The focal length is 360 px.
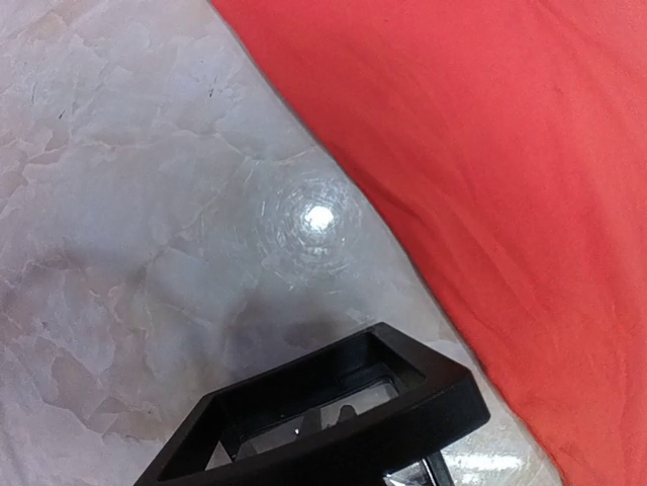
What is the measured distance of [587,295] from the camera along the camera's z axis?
12.8cm

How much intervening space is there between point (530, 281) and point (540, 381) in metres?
0.043

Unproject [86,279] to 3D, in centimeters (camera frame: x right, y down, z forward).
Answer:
(-9.4, 1.4, 11.9)

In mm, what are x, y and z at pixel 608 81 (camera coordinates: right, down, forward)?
(163, -93, 145)

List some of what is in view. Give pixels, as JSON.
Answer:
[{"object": "small black box", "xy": [324, 415]}]

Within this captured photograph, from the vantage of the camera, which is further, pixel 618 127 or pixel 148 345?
pixel 618 127

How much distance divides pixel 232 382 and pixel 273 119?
0.098 metres

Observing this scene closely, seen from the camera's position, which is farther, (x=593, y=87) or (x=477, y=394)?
(x=593, y=87)

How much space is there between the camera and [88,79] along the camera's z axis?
128mm

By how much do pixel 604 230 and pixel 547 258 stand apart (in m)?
0.042

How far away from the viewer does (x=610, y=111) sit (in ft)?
0.466

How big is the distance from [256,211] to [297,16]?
0.087 meters

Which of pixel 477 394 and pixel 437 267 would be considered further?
pixel 437 267

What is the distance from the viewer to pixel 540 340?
0.407ft

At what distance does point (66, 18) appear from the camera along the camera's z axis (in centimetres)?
13.0

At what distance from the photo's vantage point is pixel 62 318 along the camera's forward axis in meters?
0.117

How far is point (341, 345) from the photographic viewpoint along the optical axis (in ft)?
0.354

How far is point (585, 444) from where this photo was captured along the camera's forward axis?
0.396 ft
